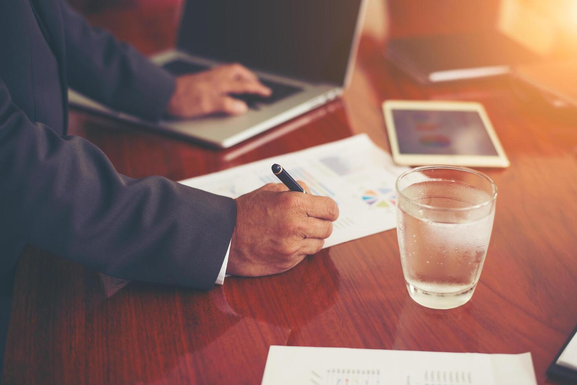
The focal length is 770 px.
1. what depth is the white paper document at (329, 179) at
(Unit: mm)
The camera is 805mm from the white paper document at (329, 179).
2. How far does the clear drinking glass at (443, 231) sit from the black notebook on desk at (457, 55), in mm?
approx 493mm
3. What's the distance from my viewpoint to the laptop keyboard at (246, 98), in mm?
Roughly 978mm.
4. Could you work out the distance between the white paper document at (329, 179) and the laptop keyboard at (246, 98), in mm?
Roughly 223mm.
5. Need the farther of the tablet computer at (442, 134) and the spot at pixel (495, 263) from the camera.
Farther: the tablet computer at (442, 134)
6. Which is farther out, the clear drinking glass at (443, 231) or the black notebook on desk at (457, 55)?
The black notebook on desk sits farther back.
